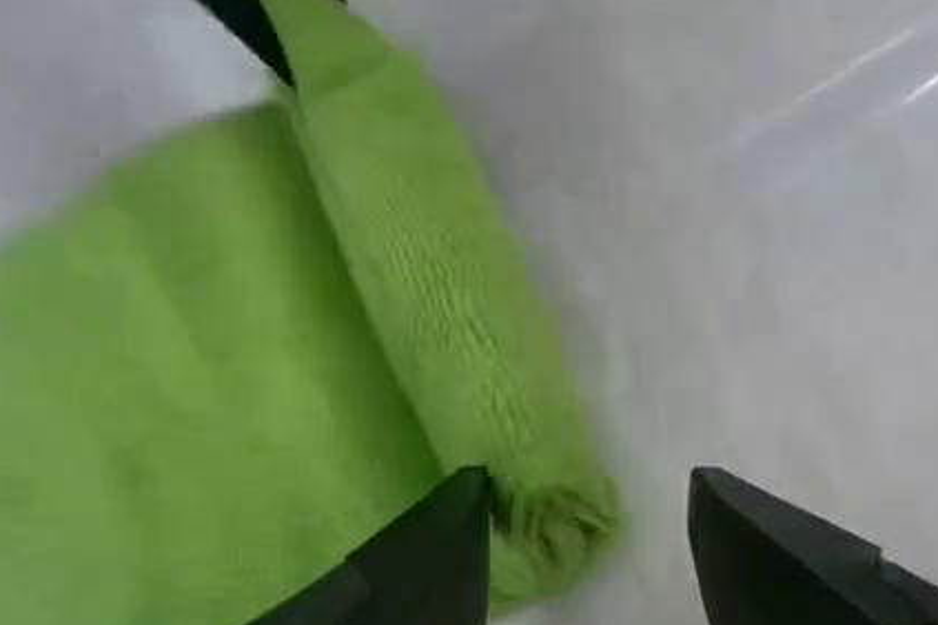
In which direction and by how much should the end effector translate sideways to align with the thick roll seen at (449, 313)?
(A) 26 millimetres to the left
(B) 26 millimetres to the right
A
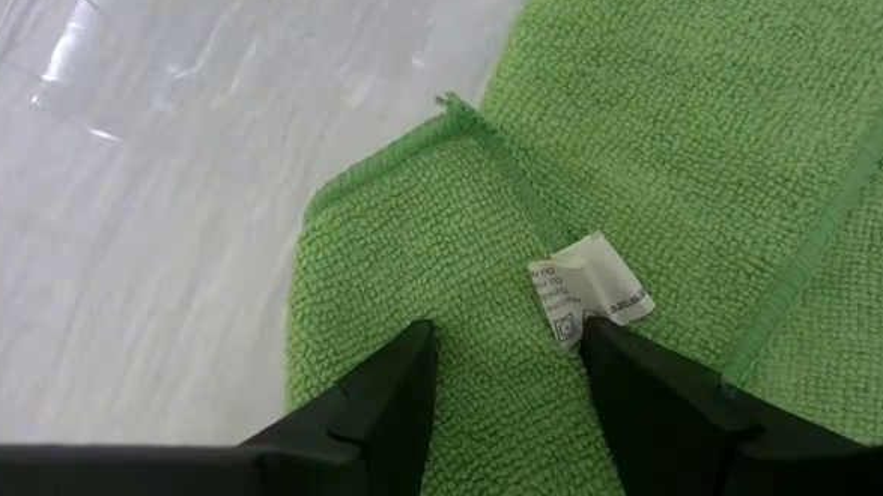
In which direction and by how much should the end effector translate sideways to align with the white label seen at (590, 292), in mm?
18 millimetres to the right
